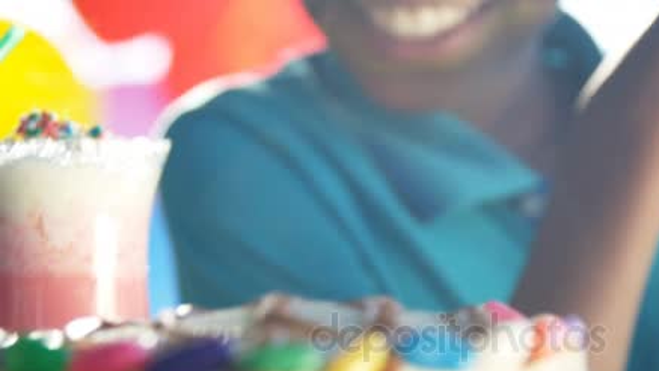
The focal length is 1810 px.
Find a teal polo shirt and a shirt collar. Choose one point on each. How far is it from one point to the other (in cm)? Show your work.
Teal polo shirt: pixel (401, 210), depth ≈ 105.3 cm
Shirt collar: pixel (453, 144), depth ≈ 105.6 cm
Gap in the image plane ≈ 4.9 cm
Depth gap = 105.6 - 105.3 = 0.3 cm
Straight-line distance = sqrt(gap in the image plane^2 + depth gap^2) = sqrt(4.9^2 + 0.3^2) = 4.9 cm
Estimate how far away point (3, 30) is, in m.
1.15
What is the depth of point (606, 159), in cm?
102.6
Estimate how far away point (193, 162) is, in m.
1.08
